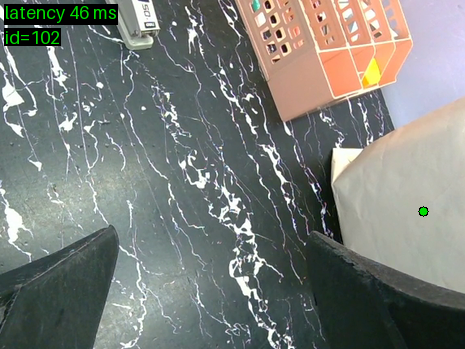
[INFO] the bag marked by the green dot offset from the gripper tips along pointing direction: 147 mm
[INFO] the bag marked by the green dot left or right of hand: right
